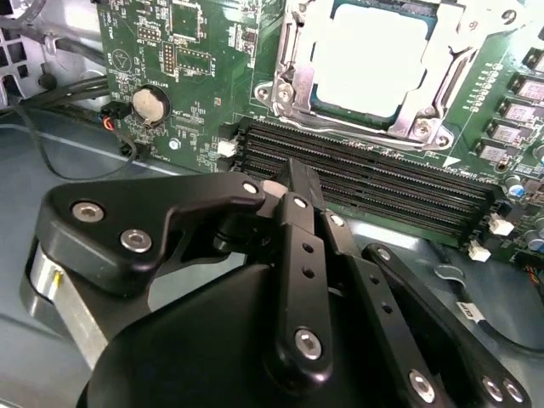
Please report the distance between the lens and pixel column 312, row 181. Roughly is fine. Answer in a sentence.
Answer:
The range from the camera to pixel column 312, row 181 is 15 cm.
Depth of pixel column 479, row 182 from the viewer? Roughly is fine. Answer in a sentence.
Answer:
Seen from the camera, pixel column 479, row 182 lies at a depth of 18 cm.
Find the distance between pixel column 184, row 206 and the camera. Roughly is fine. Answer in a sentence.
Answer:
The depth of pixel column 184, row 206 is 9 cm.
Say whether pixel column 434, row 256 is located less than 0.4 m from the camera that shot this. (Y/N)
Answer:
Y
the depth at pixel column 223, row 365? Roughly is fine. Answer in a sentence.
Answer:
The distance between the lens and pixel column 223, row 365 is 6 cm.
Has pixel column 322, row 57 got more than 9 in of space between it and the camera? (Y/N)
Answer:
N
